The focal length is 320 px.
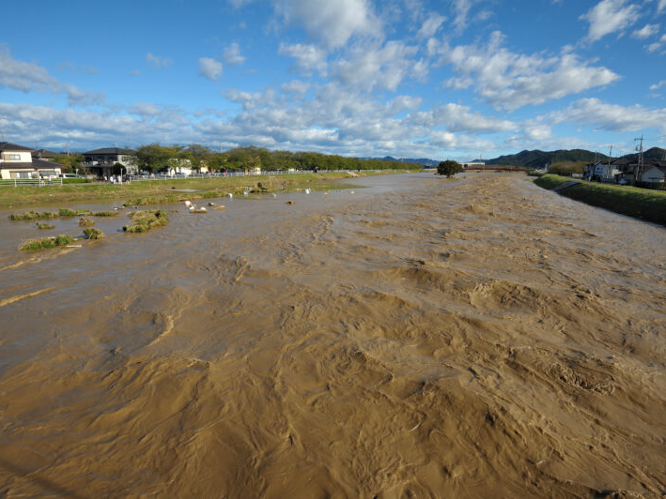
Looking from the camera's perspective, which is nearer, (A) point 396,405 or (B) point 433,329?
(A) point 396,405

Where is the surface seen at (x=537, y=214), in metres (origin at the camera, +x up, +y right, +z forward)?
(2.71, 15.71, 25.02)

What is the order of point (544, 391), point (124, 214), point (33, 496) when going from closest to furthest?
point (33, 496), point (544, 391), point (124, 214)

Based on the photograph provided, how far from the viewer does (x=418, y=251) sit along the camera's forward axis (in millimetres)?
12909

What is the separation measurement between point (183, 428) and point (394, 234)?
541 inches

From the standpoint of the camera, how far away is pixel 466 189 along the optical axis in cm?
5279

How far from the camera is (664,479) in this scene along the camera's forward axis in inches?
141

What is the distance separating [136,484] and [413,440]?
10.8ft

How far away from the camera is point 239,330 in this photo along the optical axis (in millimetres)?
6936

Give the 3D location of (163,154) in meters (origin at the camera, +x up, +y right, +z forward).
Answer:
(18.65, -33.12, 62.04)

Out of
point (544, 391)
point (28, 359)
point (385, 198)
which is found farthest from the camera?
point (385, 198)

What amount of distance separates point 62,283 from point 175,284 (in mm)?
3604

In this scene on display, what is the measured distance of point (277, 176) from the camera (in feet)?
235

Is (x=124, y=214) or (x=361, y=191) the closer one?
(x=124, y=214)

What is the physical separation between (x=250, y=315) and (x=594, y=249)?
14.7 m

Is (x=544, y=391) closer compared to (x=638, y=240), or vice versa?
(x=544, y=391)

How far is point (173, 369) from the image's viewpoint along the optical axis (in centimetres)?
553

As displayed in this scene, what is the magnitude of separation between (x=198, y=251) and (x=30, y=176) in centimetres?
5398

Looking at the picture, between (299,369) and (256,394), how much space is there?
86 centimetres

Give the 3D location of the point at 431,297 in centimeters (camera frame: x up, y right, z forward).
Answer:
(-127, 258, 847)

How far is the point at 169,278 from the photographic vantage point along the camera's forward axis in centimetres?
1032

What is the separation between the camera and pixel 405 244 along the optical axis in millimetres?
14319

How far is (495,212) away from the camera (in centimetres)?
2507
